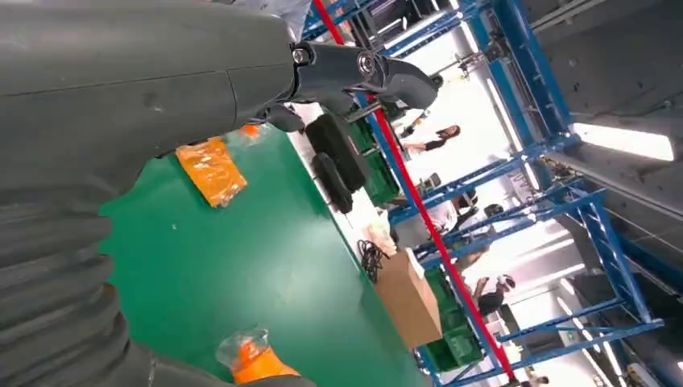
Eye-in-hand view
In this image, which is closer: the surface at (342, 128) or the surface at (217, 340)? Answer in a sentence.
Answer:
Between the surface at (217, 340) and the surface at (342, 128), the nearer to the camera turns out to be the surface at (217, 340).
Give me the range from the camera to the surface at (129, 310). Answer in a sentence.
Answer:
The surface at (129, 310) sits 0.329 m from the camera.
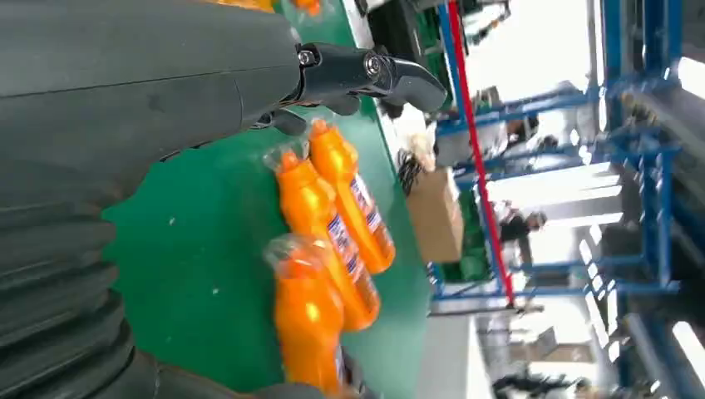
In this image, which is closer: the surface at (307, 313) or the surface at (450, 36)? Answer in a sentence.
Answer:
Between the surface at (450, 36) and the surface at (307, 313), the nearer to the camera turns out to be the surface at (307, 313).
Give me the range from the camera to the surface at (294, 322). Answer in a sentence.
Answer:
The surface at (294, 322) sits 0.383 m from the camera.
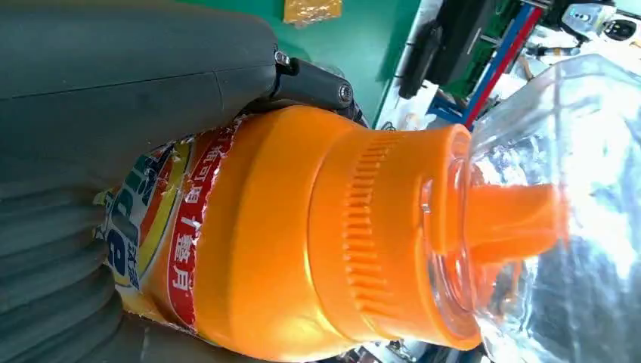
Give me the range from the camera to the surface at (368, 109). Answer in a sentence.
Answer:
The surface at (368, 109) sits 0.797 m from the camera.
